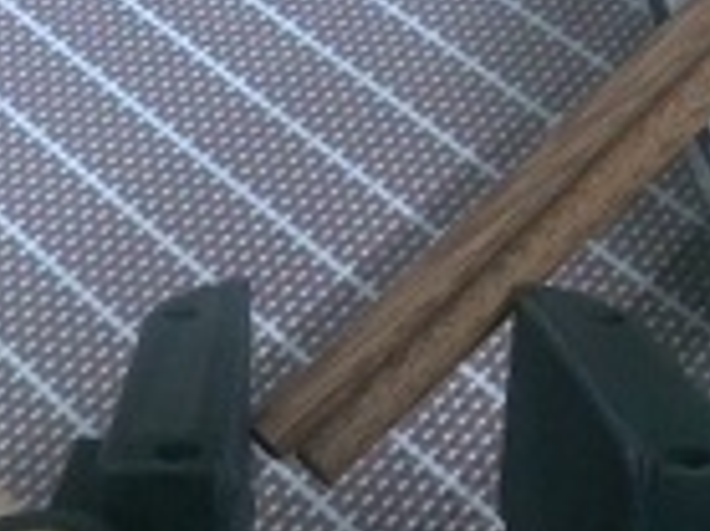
Order pixel x=171, y=462 and pixel x=380, y=135 by distance to the camera: which is closest?
Pixel x=171, y=462.
What's the depth of pixel x=94, y=252 in this frame? Measure in mm. Roughly is fine.
147 millimeters.
Is pixel x=222, y=171 in front of pixel x=222, y=508, as seen from the camera?
No.
What's the z-distance of pixel x=135, y=160 from the camera? Measure in mm. Roughly is fine.
154 millimeters.
Depth estimate for pixel x=68, y=74, please. Measure in mm. Roughly is fine.
161 millimeters.
How far from pixel x=68, y=74 is pixel x=222, y=508? Measure in mm. Roughly is fine.
102 millimeters.
